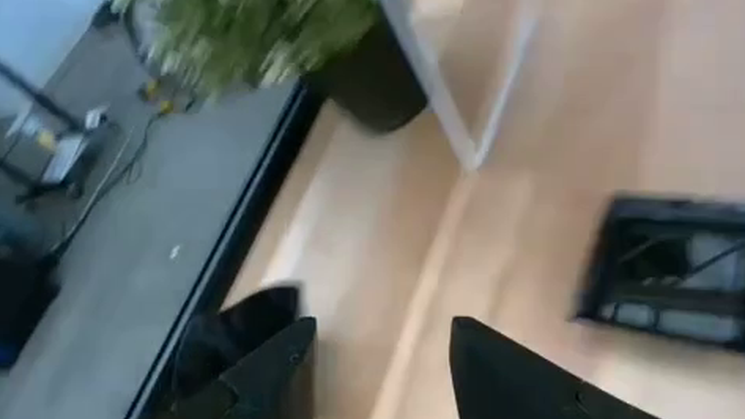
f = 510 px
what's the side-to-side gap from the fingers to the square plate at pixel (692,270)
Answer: 13.0 centimeters to the right
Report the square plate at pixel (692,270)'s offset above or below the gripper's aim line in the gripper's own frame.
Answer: 2.1 centimeters down
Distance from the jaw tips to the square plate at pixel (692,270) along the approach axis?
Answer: 9.1 centimeters
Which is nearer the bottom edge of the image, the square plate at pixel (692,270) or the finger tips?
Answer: the finger tips
